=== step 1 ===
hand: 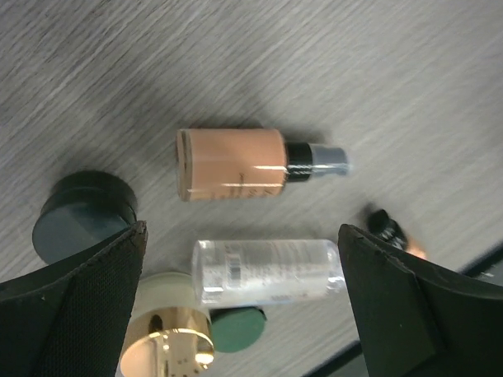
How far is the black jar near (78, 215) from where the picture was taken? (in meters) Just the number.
0.147
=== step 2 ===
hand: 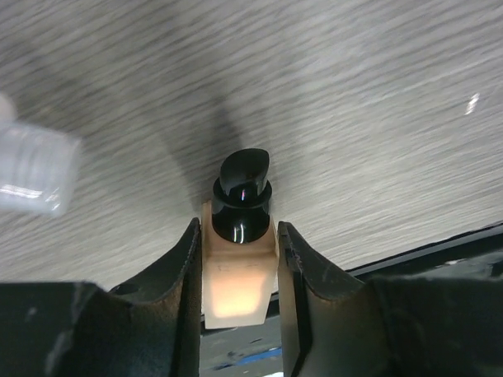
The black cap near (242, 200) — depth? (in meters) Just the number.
0.119
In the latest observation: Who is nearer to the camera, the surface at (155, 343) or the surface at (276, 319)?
surface at (155, 343)
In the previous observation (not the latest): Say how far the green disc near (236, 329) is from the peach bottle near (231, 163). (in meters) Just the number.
0.160
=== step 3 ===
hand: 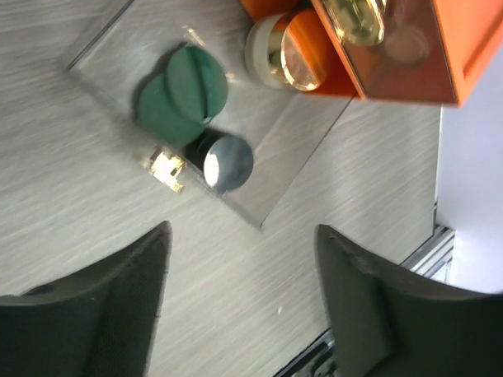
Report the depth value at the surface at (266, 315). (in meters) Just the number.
0.374
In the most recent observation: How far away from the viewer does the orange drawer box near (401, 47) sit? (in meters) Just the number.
0.192
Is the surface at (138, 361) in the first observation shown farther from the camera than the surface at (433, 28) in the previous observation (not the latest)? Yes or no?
Yes
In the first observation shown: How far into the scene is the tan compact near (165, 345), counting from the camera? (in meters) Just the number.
0.187
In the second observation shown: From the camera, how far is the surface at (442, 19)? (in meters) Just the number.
0.106
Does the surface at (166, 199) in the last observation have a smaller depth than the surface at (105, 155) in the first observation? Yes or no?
No
